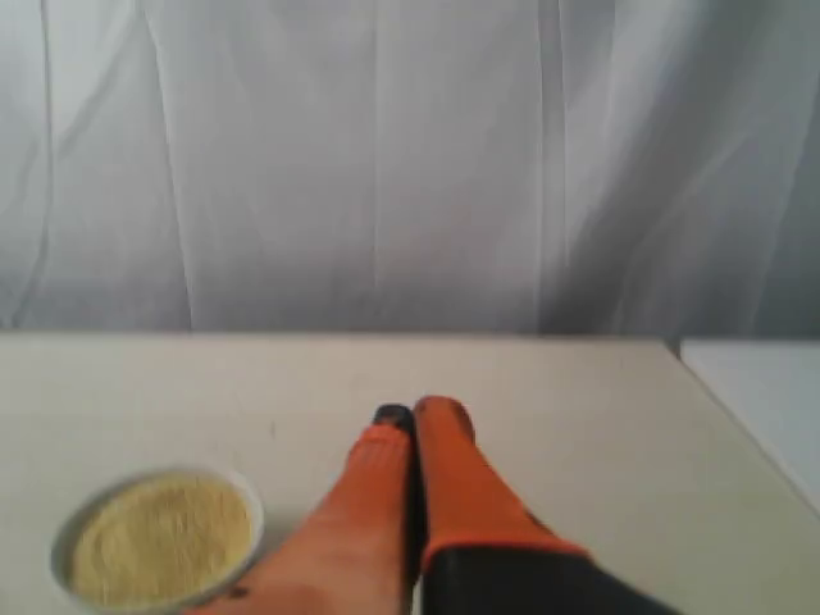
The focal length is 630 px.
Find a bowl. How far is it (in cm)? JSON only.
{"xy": [69, 532], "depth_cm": 39.6}
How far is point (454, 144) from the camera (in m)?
0.76
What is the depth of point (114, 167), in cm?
75.9
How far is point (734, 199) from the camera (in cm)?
79.2
